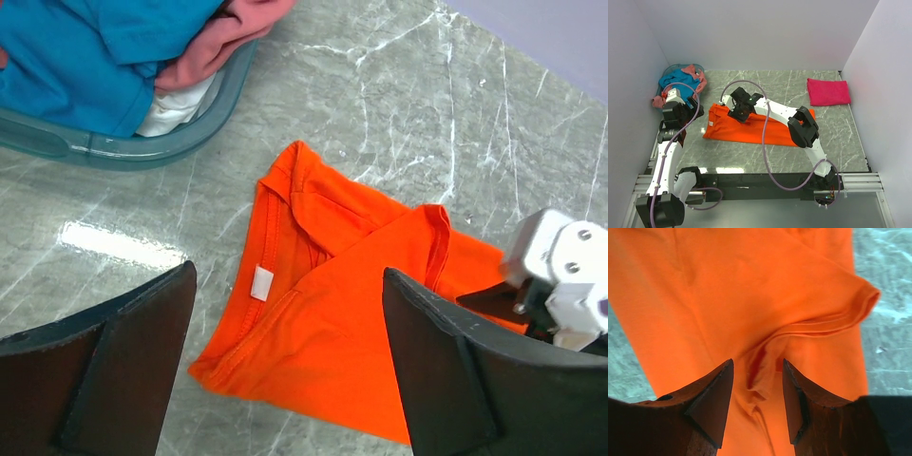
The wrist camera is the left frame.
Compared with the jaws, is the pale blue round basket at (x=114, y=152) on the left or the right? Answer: left
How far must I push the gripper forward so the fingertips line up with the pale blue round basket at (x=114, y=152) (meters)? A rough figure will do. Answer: 0.10 m
